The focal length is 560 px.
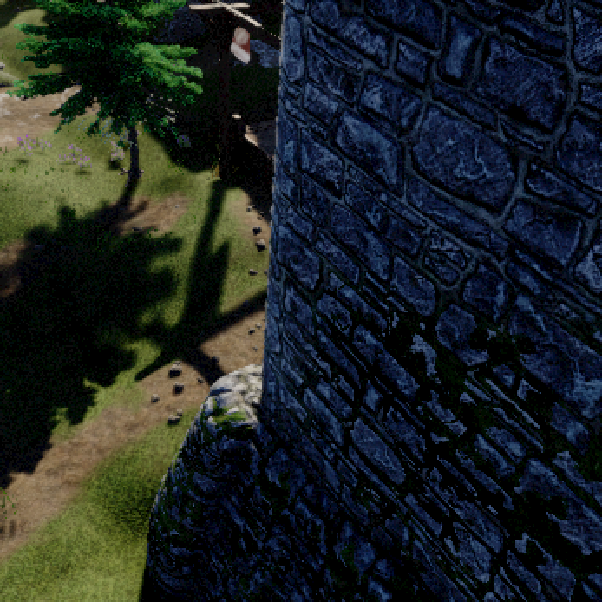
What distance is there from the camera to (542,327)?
365 cm

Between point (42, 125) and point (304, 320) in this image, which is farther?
point (42, 125)

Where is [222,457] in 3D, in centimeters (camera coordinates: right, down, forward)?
(-108, 229, 885)

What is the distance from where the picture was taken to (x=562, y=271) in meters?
3.34

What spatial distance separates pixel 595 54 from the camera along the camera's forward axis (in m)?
2.67

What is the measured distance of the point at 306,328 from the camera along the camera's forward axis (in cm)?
650

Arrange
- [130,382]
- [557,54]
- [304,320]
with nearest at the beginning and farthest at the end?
1. [557,54]
2. [304,320]
3. [130,382]

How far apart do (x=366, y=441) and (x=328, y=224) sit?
251 centimetres

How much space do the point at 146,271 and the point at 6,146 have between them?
8.98 metres

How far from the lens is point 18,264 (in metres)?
19.3

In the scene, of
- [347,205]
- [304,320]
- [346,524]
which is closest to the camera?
[347,205]

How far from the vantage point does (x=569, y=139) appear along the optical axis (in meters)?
2.97

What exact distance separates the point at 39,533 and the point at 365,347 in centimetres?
1023

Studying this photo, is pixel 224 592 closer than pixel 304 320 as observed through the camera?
No

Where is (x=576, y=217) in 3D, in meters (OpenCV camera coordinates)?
(1.68, -0.51, 3.12)

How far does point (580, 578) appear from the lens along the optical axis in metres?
4.24

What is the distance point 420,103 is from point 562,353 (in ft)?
6.64

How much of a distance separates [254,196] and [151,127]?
21.7 ft

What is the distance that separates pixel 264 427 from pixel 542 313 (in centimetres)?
562

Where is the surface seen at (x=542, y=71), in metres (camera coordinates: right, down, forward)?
(1.41, -1.34, 2.96)

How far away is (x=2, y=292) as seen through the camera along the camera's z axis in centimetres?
1869

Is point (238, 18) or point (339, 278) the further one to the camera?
point (238, 18)

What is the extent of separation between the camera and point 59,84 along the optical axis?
18.9 meters
